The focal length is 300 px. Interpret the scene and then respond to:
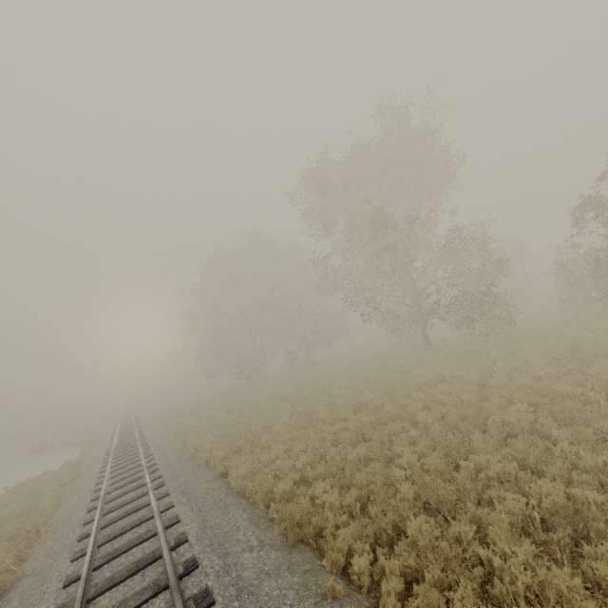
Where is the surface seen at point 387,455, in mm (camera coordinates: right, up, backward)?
(2444, -4455, -8938)

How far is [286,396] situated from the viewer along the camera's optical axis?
21.7m

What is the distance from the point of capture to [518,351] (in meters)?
14.6

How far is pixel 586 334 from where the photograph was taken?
44.1 feet

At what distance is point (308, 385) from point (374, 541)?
18778 millimetres

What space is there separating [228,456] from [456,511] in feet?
33.2

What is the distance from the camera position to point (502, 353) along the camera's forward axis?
1501cm

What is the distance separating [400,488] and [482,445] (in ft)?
8.77

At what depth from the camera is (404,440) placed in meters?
9.07

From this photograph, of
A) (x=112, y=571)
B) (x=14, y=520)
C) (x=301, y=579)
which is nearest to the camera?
(x=301, y=579)

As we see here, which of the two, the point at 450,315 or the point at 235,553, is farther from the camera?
the point at 450,315

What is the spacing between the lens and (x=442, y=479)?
22.8 ft

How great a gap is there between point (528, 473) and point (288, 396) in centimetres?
1626

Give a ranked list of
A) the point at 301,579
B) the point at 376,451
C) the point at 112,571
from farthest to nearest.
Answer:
the point at 376,451, the point at 112,571, the point at 301,579

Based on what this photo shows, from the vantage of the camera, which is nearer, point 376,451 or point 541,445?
point 541,445

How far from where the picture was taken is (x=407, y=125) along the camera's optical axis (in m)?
21.5

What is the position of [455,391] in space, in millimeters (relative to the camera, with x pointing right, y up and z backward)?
(5942, -3446, -11922)

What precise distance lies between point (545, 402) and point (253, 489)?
8.67 metres

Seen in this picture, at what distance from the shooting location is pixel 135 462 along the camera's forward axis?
1577cm

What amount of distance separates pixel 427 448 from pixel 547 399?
3710mm

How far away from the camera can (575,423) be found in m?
7.50

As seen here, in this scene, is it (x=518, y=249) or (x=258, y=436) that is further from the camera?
(x=518, y=249)
